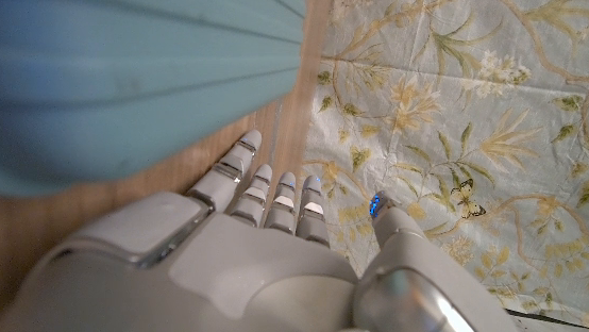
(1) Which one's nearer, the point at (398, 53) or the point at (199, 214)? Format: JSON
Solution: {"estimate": "point at (199, 214)"}
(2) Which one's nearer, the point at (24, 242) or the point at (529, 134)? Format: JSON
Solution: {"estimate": "point at (24, 242)"}
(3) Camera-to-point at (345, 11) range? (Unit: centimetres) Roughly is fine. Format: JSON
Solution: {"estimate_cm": 48}
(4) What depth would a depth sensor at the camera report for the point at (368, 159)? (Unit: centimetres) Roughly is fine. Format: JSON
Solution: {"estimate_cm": 51}
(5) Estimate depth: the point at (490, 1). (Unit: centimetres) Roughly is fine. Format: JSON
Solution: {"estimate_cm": 41}
